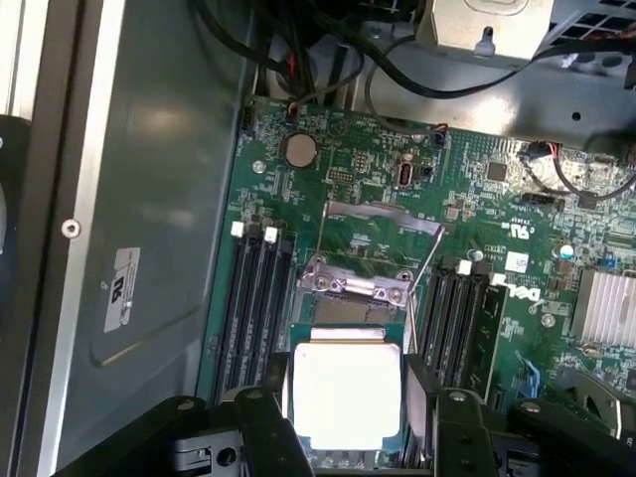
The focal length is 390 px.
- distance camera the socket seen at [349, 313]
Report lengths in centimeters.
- 24.1 cm
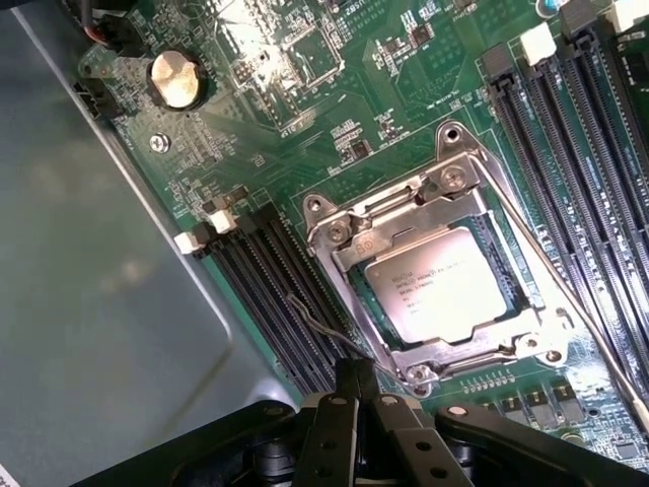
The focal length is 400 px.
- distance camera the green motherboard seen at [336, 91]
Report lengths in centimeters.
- 13.9 cm
